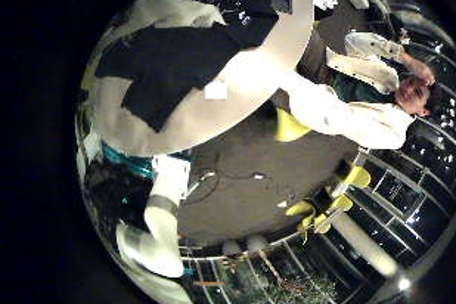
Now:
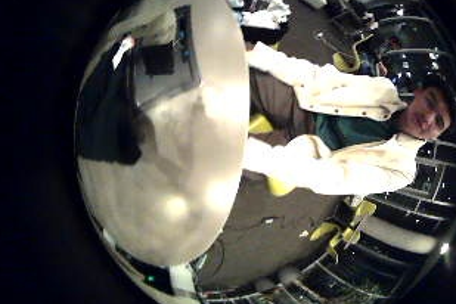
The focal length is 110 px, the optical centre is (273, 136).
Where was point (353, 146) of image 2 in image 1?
[359, 102]
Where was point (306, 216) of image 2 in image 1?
[290, 186]
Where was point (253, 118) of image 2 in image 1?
hidden
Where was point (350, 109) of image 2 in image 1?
[364, 77]
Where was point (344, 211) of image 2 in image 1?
[323, 197]
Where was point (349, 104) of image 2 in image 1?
[363, 73]
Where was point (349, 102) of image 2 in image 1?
[364, 72]
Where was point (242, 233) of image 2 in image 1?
[231, 183]
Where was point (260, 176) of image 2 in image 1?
[286, 99]
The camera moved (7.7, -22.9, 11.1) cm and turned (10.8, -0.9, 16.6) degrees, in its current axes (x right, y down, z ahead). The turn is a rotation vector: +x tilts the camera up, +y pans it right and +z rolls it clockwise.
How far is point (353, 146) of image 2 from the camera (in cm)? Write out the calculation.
Same point in image 1: (359, 102)
Lens distortion: too large to triangulate
Estimated depth ≈ 34.3 cm
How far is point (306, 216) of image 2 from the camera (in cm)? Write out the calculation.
Same point in image 1: (290, 186)
Lens distortion: too large to triangulate
Estimated depth ≈ 150.8 cm
